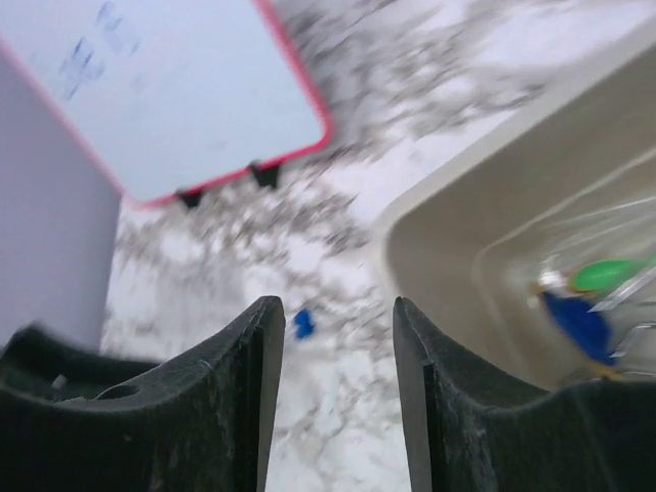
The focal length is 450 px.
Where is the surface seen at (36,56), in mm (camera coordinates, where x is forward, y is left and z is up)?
(571, 363, 235)

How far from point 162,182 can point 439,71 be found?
1.302 feet

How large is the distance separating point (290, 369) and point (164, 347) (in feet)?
0.822

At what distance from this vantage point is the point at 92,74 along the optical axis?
0.537 m

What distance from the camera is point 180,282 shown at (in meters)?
0.628

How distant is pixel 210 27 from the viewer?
40.4 cm

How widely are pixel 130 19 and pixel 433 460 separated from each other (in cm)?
50.2

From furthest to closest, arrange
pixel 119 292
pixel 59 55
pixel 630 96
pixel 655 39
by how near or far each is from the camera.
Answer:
pixel 119 292 > pixel 59 55 > pixel 630 96 > pixel 655 39

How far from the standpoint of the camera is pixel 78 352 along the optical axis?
0.394m

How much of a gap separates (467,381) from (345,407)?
1.200ft

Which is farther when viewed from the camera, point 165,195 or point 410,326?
point 165,195

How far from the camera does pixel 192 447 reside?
0.221 ft

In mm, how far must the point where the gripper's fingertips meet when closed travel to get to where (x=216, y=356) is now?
62

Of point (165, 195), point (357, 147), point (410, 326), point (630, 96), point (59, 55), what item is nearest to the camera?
point (410, 326)

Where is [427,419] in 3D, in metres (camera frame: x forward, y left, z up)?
(0.078, -0.018, -0.031)

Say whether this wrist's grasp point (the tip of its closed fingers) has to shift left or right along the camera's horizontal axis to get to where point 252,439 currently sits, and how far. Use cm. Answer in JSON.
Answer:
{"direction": "left", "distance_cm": 2.1}

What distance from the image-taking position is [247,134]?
1.542 feet

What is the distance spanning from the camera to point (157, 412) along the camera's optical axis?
57 mm

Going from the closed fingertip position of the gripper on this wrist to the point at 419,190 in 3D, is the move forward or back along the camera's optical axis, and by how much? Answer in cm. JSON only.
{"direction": "forward", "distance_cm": 7.5}

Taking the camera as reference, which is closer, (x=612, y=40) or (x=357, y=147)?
(x=612, y=40)

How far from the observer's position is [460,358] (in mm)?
89

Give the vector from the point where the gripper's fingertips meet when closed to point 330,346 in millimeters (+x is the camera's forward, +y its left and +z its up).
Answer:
(289, 0, -80)

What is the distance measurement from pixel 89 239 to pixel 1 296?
15.3 centimetres

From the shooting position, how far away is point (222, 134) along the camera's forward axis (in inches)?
19.27

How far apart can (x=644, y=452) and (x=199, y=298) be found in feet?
1.962

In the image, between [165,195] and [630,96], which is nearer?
[630,96]

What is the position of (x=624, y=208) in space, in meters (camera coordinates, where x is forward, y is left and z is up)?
(0.269, -0.188, 0.024)
